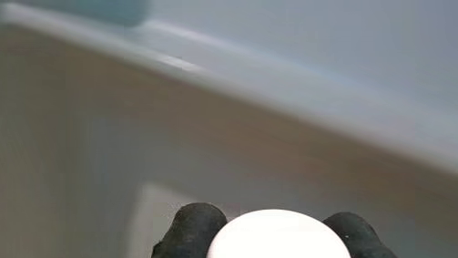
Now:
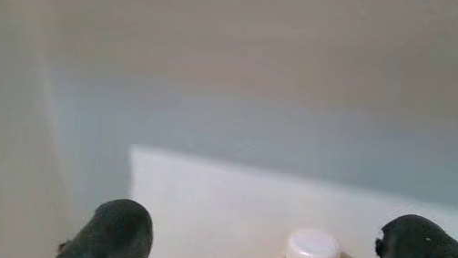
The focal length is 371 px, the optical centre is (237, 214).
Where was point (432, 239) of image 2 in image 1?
on the gripper
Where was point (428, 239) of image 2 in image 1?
on the gripper
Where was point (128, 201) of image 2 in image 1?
on the gripper
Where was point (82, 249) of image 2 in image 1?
on the gripper
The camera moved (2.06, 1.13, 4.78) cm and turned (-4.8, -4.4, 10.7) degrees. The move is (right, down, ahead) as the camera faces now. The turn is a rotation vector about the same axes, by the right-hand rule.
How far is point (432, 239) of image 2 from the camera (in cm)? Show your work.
Same point in image 1: it moves with the camera, so can't triangulate
Depth ≈ 8.2 cm
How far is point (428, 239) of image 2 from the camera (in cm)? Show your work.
Same point in image 1: it moves with the camera, so can't triangulate
Depth ≈ 8.2 cm
